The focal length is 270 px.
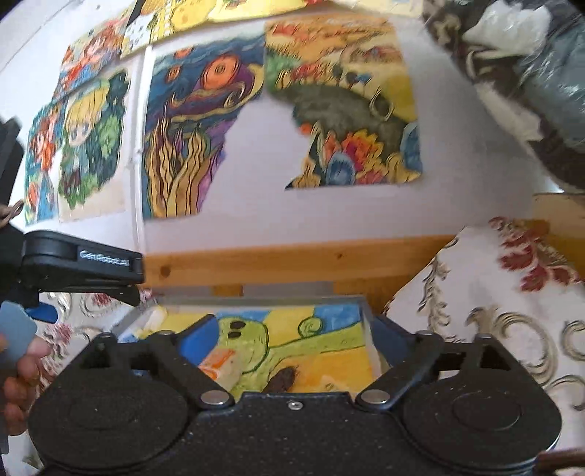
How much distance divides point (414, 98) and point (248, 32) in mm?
357

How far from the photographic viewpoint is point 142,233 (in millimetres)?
495

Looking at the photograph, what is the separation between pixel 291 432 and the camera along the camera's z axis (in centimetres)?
4.4

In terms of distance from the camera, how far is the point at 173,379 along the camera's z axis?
0.202ft

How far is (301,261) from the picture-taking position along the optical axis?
40.3 centimetres

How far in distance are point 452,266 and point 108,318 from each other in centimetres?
47.3

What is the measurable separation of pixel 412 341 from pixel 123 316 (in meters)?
0.411

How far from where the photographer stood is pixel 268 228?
1.550 ft

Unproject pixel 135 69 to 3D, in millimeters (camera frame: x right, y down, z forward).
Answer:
(-375, -428, 449)

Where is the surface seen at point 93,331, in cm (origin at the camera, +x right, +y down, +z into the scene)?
(-29.0, 11.3, 30.1)

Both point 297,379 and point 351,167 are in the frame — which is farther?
point 351,167

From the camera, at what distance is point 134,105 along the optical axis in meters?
0.461

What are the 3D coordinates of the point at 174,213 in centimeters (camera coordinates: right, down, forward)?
(-23.1, -7.5, 48.4)

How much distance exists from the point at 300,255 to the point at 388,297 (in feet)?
0.486

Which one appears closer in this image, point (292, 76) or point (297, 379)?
point (297, 379)

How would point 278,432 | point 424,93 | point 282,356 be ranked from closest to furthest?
1. point 278,432
2. point 282,356
3. point 424,93

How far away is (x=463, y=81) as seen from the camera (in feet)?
1.274

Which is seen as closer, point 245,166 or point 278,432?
point 278,432

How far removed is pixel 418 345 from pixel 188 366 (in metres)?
0.076

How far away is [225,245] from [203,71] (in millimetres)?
359

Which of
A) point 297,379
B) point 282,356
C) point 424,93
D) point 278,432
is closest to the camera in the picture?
point 278,432

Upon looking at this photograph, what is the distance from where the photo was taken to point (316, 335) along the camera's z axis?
1.179 feet

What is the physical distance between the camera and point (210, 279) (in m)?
0.423
